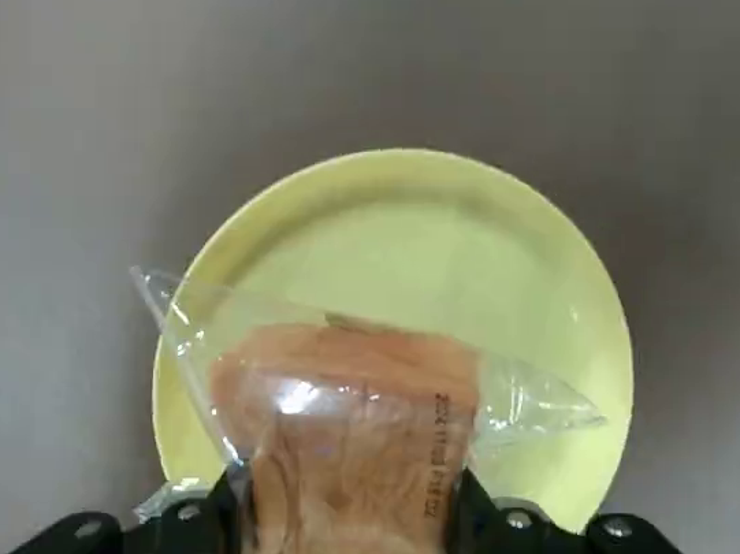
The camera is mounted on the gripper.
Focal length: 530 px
[INFO] closer one (point (x=298, y=454), point (x=90, y=376)): point (x=298, y=454)
[INFO] depth reading for point (x=80, y=194): 20.6 centimetres
[INFO] point (x=435, y=157) depth estimate: 20.1 centimetres
[INFO] viewer distance to point (x=733, y=411): 23.6 centimetres
[INFO] greater camera distance (point (x=190, y=170), point (x=298, y=443)): point (x=190, y=170)
